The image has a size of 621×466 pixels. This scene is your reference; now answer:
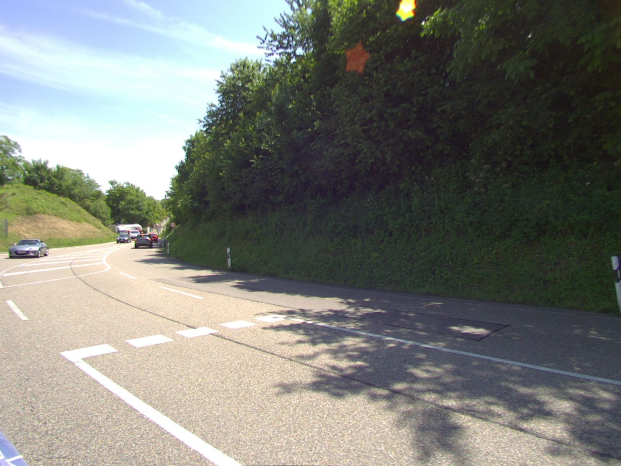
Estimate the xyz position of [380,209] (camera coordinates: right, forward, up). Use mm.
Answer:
(2463, 13886, 791)

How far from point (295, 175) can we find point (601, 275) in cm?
1160

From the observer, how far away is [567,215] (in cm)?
1012

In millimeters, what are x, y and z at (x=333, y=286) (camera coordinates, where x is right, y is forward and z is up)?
(606, 10587, -1411)

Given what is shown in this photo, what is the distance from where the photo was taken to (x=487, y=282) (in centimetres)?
994

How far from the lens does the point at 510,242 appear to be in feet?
34.7

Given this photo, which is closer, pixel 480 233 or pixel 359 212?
pixel 480 233

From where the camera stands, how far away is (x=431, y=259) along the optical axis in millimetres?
11568

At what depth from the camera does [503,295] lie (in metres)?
8.89

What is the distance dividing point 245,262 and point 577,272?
42.0 feet

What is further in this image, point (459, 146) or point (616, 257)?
point (459, 146)

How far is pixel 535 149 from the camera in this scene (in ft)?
40.5

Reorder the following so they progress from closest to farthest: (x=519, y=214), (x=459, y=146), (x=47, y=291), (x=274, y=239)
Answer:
(x=47, y=291), (x=519, y=214), (x=459, y=146), (x=274, y=239)

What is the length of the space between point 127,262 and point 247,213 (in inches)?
282

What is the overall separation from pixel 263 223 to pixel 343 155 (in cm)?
566

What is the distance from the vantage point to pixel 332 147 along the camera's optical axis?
15.8m

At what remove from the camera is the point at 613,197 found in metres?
9.48

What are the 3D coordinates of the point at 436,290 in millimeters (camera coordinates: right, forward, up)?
(3066, 9671, -1365)

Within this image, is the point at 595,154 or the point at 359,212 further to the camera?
the point at 359,212

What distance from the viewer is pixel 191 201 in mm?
30824

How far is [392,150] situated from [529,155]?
4252mm

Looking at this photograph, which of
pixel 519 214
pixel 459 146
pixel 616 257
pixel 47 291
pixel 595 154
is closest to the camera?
pixel 616 257

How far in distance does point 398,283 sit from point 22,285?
34.4ft
